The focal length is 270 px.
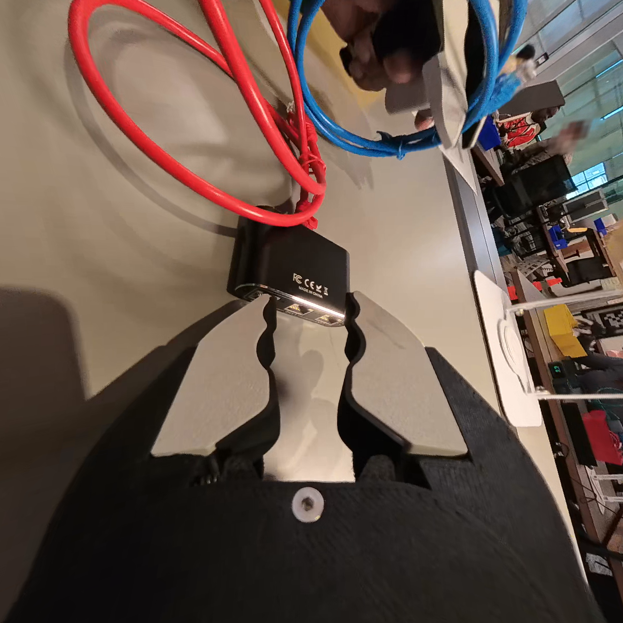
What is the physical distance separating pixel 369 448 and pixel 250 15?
330 mm

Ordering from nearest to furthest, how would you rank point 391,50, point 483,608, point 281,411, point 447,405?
1. point 483,608
2. point 447,405
3. point 281,411
4. point 391,50

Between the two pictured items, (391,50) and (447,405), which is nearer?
(447,405)

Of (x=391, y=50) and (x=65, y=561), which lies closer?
(x=65, y=561)

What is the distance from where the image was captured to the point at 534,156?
120.79 inches

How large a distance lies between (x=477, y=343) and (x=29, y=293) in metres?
0.408

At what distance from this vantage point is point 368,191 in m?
0.280

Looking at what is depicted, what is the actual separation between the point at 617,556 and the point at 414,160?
1572 mm

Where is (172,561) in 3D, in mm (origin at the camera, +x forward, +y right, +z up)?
(43, -22, -40)

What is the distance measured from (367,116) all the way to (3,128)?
13.03 inches

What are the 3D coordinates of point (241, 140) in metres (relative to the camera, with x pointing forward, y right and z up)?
(0.185, -0.046, 0.114)

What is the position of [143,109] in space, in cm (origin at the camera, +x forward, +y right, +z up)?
(14.6, -8.8, 10.5)

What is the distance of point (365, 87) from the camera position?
257 mm

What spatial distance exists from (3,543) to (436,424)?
0.411ft

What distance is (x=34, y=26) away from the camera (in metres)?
0.123

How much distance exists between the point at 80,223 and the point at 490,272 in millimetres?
562

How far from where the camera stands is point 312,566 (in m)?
0.042

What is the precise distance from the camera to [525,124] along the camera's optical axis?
3208mm

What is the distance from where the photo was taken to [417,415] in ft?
0.228

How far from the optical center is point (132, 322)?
114 mm

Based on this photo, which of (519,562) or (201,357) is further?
(201,357)

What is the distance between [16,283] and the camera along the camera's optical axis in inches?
3.76

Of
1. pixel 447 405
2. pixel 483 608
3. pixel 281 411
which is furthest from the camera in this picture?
pixel 281 411
